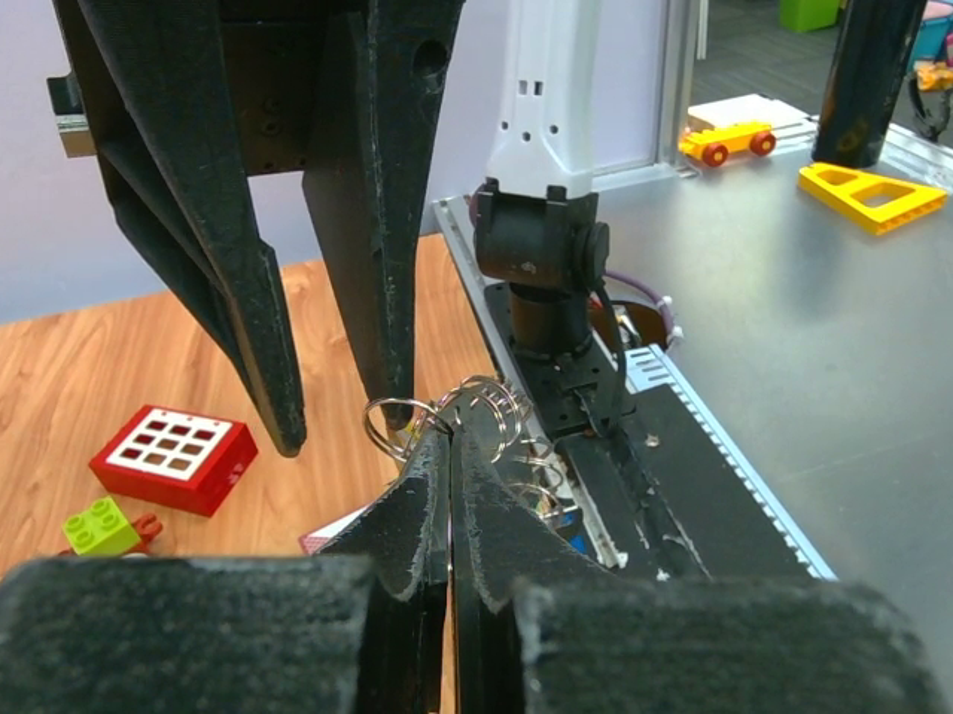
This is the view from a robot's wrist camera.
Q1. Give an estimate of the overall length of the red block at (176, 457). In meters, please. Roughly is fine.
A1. around 0.10 m

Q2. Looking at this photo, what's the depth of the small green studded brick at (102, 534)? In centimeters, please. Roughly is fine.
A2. around 39 cm

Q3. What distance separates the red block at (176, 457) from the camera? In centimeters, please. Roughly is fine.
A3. around 45 cm

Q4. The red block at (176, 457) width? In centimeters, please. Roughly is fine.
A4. around 7 cm

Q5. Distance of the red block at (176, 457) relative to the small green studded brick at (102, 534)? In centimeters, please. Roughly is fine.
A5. around 7 cm

